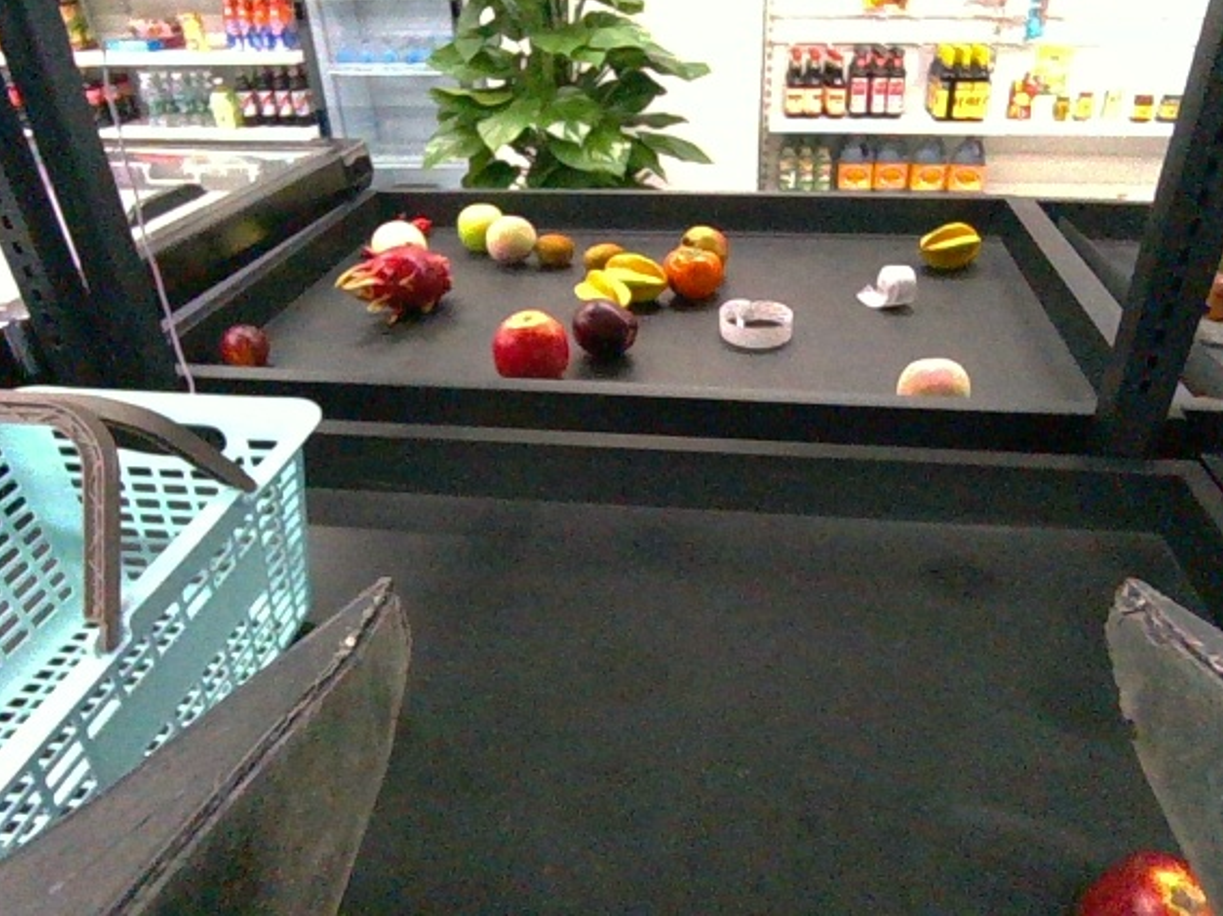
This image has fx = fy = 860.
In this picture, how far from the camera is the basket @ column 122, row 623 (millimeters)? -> ~422 millimeters
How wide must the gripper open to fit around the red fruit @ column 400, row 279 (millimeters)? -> ~90 millimeters
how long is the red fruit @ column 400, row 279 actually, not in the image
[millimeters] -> ~128 millimeters
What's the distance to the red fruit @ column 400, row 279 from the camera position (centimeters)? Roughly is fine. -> ~115 centimeters
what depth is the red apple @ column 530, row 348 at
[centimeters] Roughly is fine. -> ~101 centimeters
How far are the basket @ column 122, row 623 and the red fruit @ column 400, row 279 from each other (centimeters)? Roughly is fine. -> ~79 centimeters
